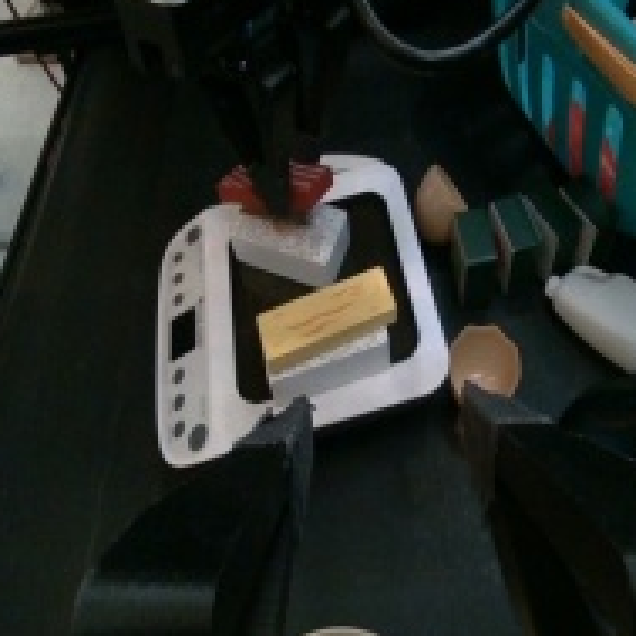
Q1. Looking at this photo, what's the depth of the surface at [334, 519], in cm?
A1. 30

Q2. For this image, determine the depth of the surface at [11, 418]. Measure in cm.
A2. 38

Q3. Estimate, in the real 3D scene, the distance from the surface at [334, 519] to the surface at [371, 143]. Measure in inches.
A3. 10

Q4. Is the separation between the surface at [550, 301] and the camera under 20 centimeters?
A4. No

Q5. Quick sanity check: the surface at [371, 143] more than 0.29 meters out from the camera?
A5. Yes

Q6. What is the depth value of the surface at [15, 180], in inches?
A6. 80

